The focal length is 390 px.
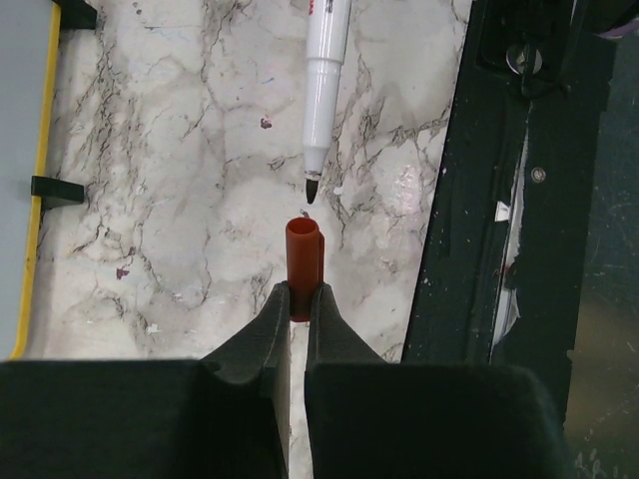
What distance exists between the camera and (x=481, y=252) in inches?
11.72

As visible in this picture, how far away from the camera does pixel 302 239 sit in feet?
0.408

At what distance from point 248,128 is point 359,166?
3.56 inches

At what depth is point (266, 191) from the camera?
29.3cm

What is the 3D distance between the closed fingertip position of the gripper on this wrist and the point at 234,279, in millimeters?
144

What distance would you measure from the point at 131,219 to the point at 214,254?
0.216 feet

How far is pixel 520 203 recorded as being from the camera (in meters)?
0.303

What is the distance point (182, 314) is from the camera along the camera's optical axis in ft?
0.903

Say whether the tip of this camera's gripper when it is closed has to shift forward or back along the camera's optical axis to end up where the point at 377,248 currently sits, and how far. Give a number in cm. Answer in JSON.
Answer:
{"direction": "forward", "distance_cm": 14.3}

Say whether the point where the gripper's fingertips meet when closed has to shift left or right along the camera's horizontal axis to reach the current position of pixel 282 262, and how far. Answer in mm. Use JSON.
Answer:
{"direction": "left", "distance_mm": 23}

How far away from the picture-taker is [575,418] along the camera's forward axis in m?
0.281

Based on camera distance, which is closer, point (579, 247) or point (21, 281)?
point (21, 281)

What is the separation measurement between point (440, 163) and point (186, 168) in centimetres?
19.6

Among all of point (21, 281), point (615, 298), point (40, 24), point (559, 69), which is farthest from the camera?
point (559, 69)

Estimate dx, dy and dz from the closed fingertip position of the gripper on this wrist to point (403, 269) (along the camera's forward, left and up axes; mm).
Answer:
(142, -67, 0)

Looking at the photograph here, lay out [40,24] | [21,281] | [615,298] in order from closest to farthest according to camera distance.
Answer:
[21,281], [40,24], [615,298]

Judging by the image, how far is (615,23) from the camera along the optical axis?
0.331m

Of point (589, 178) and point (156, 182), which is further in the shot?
point (589, 178)

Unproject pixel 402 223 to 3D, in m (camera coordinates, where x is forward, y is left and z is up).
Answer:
(0.297, -0.061, 0.016)

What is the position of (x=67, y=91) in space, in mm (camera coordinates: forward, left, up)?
(294, 194, 116)

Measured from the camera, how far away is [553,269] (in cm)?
29.6

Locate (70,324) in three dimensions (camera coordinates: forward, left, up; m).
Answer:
(0.269, 0.175, -0.056)

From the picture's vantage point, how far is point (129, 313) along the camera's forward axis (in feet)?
0.894

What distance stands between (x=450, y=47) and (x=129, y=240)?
0.974 feet

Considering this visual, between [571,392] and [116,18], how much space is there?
0.450 m

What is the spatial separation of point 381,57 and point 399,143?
0.245ft
